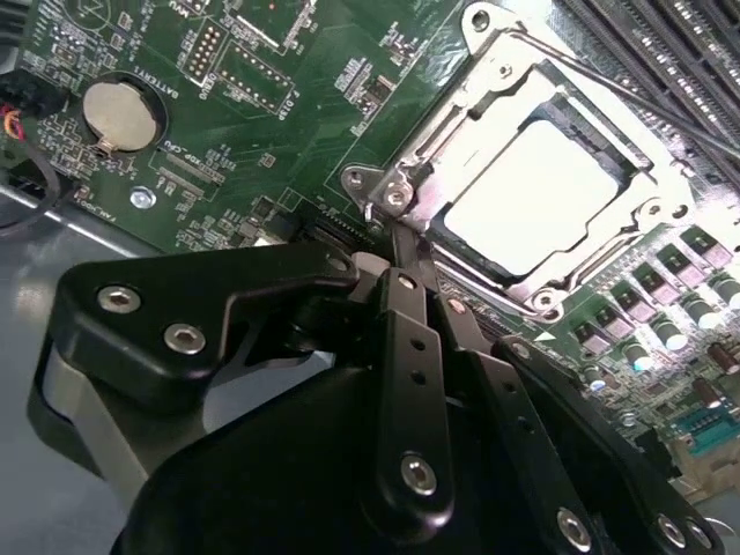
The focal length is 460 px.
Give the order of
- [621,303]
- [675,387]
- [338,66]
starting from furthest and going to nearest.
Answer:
[675,387]
[621,303]
[338,66]

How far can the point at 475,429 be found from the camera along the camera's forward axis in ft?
0.282

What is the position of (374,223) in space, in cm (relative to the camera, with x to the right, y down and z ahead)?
(0.2, -1.7, 15.3)

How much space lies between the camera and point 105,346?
0.217 ft

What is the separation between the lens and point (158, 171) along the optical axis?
14.6 centimetres

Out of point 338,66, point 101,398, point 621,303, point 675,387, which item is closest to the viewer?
point 101,398

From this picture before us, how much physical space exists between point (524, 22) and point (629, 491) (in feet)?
0.374

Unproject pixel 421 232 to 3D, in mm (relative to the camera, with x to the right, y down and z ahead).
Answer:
(18, -14, 154)

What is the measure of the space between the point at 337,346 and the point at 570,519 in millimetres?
63

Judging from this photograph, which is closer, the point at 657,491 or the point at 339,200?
the point at 657,491

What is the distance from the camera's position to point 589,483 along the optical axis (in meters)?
0.091

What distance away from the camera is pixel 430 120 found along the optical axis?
133mm

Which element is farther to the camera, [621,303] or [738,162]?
[621,303]

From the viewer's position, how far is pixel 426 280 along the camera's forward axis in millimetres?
133

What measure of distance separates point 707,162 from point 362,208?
0.367ft

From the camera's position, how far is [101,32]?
12.3 centimetres

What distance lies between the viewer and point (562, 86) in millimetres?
128

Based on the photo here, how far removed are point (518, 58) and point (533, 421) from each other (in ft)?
0.311

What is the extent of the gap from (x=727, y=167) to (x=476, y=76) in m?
0.090

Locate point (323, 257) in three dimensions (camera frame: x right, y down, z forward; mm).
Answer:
(-11, -4, 112)

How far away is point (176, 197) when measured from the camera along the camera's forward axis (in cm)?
15.1

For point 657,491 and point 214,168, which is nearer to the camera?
point 657,491

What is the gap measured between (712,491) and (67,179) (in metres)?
0.292
